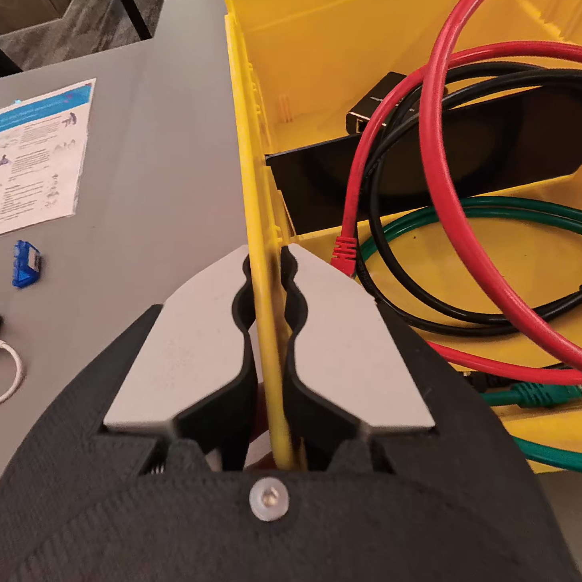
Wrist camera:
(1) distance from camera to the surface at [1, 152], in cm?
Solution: Approx. 42.5 centimeters
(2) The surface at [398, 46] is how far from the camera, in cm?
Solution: Approx. 24.8 centimeters
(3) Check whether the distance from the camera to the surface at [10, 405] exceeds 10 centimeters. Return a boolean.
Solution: True
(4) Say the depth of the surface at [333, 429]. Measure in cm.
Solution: Approx. 6.9 centimeters
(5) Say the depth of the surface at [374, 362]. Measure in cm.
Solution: Approx. 7.8 centimeters
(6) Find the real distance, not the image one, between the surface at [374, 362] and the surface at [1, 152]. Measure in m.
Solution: Approx. 0.597 meters
